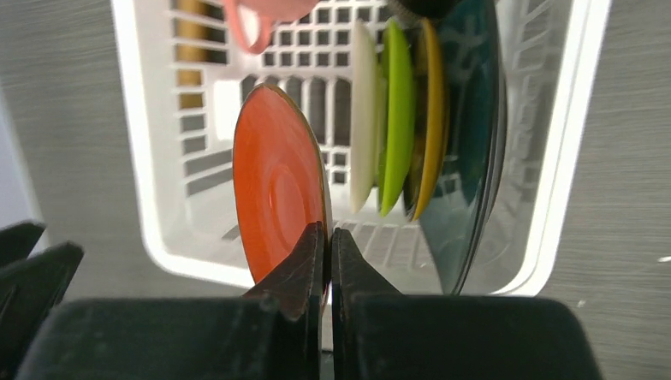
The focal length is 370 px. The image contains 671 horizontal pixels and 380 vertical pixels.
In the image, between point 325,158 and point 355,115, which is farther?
point 325,158

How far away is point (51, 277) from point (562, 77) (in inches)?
12.19

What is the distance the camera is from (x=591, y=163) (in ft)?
1.09

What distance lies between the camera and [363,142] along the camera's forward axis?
0.24 meters

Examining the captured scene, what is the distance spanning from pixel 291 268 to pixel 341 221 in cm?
29.9

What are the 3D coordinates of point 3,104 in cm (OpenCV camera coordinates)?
(-48.3, -12.4, 53.5)

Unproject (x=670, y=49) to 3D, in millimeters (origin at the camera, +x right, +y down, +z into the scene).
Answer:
(270, -114, 297)

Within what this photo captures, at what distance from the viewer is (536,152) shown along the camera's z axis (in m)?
0.22

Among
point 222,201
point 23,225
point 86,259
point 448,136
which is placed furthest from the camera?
point 86,259

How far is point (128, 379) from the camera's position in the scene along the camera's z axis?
3.0cm

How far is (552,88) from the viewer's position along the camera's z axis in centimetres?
20.7

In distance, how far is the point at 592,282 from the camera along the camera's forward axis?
35.9 cm

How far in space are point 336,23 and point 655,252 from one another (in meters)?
0.37

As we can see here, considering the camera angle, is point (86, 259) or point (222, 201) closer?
point (222, 201)

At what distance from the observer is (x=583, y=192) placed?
0.34 meters

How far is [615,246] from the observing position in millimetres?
345

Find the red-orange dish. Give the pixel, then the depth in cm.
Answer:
[275,181], 18.0 cm

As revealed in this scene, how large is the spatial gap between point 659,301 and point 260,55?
1.508ft
